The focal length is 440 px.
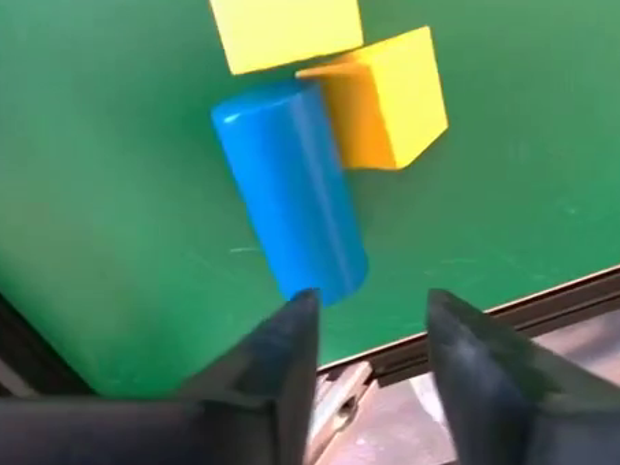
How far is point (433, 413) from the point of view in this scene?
21.0 cm

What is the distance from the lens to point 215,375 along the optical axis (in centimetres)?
6.4

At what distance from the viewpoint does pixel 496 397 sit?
6.8 centimetres

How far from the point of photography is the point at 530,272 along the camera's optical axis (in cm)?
17.2

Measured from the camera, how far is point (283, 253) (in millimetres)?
130

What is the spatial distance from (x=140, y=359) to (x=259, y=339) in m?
0.130

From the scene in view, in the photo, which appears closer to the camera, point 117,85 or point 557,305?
point 117,85

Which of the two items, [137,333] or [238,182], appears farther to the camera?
[137,333]

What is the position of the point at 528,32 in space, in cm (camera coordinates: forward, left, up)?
(12.5, -6.4, 5.9)

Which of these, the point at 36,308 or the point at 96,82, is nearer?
the point at 96,82

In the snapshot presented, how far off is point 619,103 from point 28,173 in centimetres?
19.0

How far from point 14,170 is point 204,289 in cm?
7.1

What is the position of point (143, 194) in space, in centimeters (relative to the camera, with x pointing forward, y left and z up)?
(14.7, 5.4, 1.2)

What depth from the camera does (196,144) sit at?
5.48 inches

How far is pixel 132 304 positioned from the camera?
6.73 inches

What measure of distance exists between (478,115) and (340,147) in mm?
47

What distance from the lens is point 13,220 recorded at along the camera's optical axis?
0.493ft
